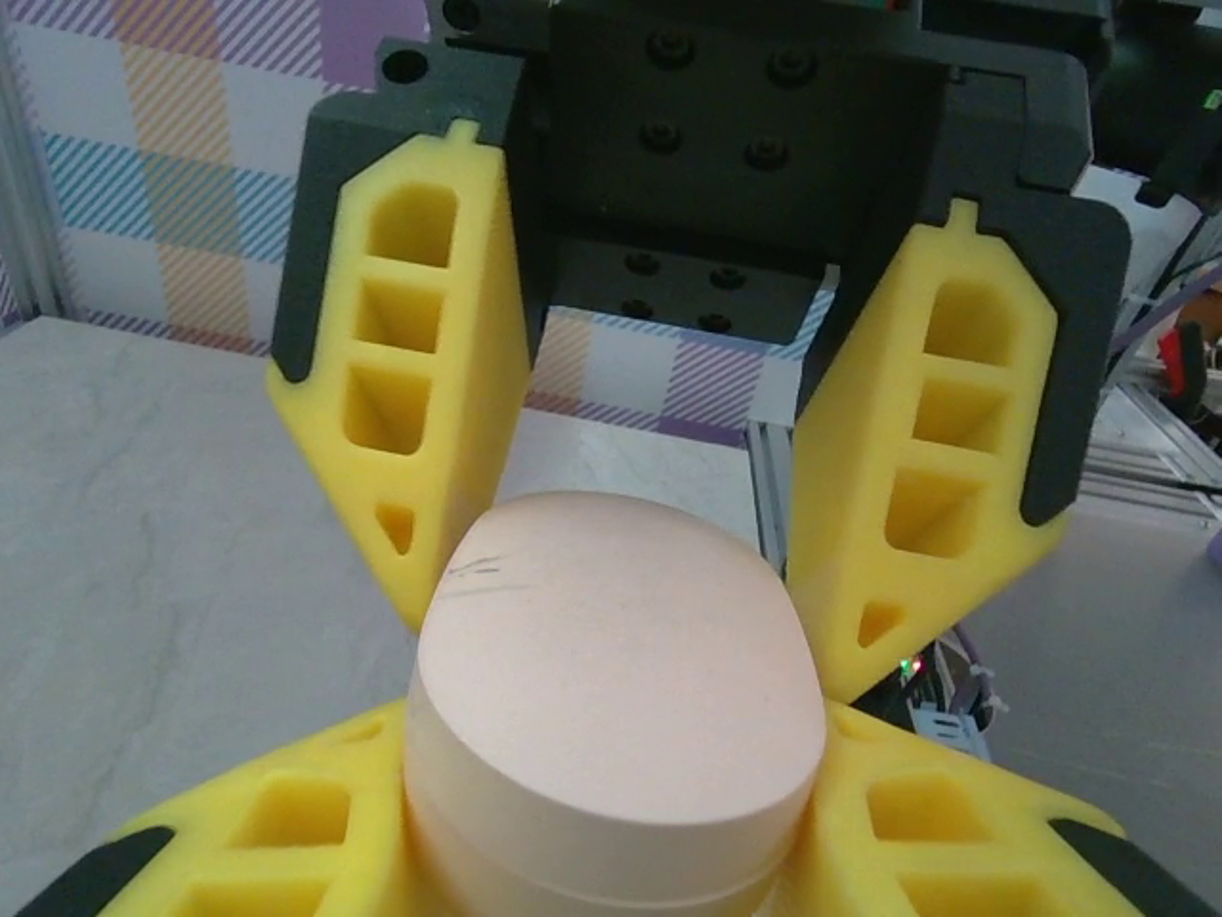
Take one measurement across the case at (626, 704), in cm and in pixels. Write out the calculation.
Physical size ≈ 3.7 cm
Edge pixels: (409, 704), (821, 704)
Apparent size = 821 − 409 = 412 px
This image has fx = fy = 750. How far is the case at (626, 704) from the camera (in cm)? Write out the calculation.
Distance from the camera = focal length × physical size / apparent size = 750 × 3.7 / 412 = 6.7 cm
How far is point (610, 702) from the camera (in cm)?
6.3
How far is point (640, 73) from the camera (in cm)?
10.4
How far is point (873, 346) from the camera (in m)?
0.10
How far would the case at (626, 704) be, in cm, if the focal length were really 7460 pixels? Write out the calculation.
Distance from the camera = focal length × physical size / apparent size = 7460 × 3.7 / 412 = 67.0 cm
